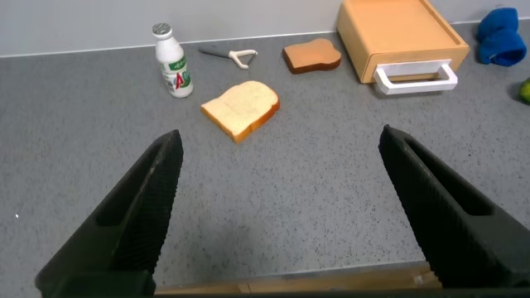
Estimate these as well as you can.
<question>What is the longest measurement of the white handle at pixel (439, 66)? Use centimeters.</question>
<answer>Roughly 15.3 cm at its longest.</answer>
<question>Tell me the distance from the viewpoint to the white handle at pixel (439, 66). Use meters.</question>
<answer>It's about 0.535 m away.</answer>
